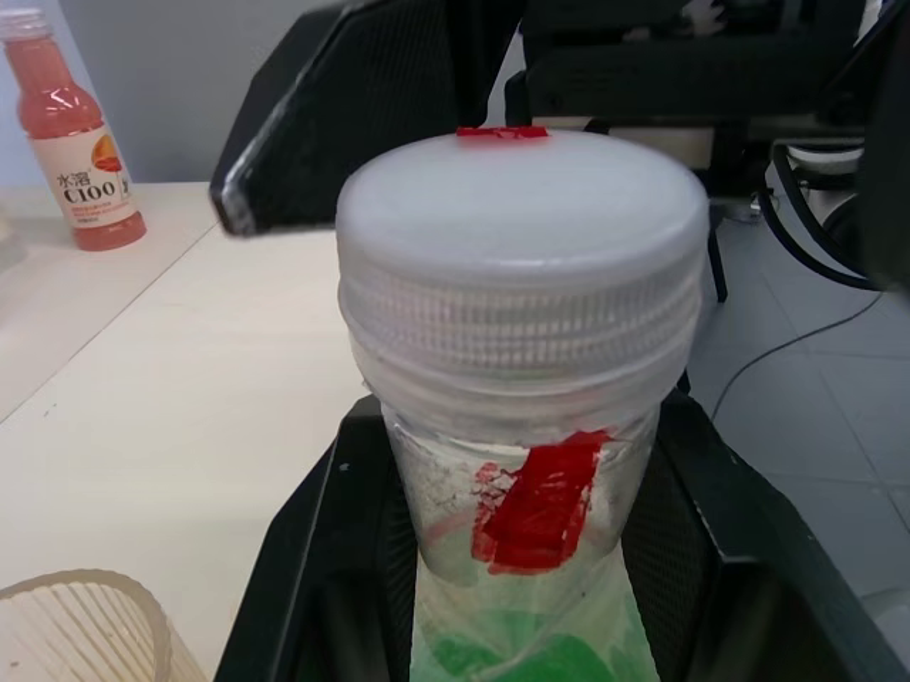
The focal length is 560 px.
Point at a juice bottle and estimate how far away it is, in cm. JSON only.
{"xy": [61, 120], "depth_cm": 47.5}
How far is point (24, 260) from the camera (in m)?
0.513
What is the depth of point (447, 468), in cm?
6.0
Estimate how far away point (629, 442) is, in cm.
6.0
